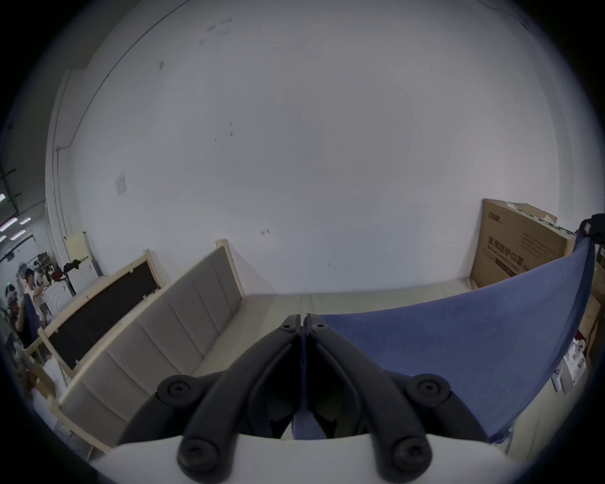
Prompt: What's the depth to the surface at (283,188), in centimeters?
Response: 82.6 cm.

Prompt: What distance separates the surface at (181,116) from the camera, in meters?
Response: 0.729 m.

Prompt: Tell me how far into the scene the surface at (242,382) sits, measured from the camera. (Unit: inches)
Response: 1.9 in.

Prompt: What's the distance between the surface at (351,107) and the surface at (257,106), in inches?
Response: 17.2 in.

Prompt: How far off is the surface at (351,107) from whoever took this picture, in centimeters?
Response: 63.1 cm.

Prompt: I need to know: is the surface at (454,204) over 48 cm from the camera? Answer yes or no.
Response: Yes.

